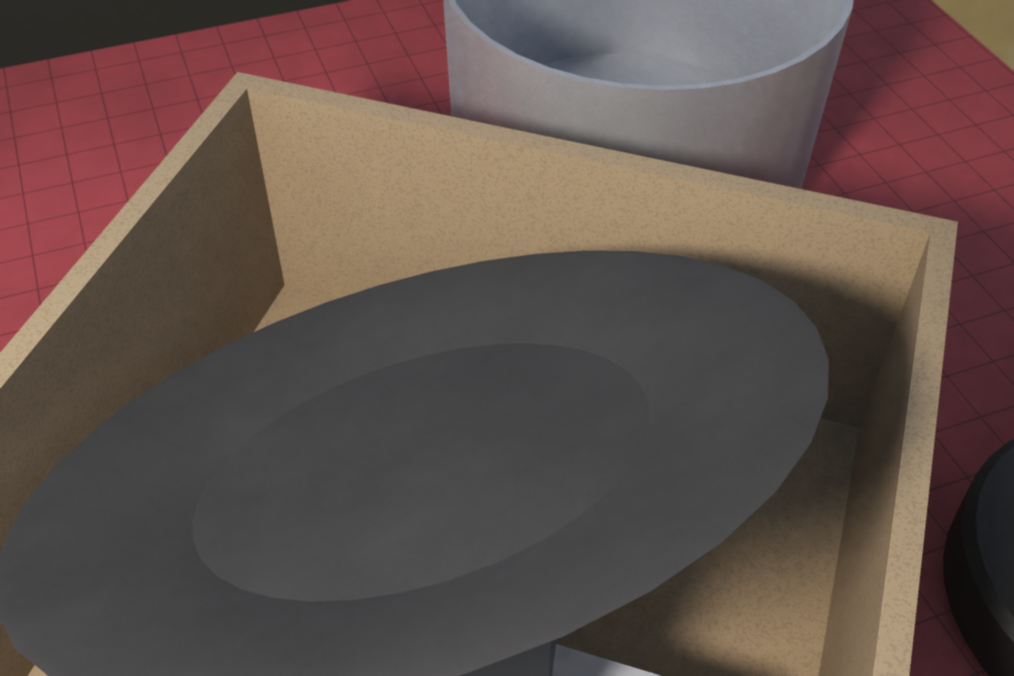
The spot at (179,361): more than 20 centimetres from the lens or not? Yes
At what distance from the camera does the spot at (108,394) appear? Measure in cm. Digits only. 44.6
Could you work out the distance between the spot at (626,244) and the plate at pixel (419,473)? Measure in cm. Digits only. 17.7
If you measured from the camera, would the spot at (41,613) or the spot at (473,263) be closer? spot at (41,613)
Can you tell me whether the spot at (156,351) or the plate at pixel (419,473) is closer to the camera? plate at pixel (419,473)
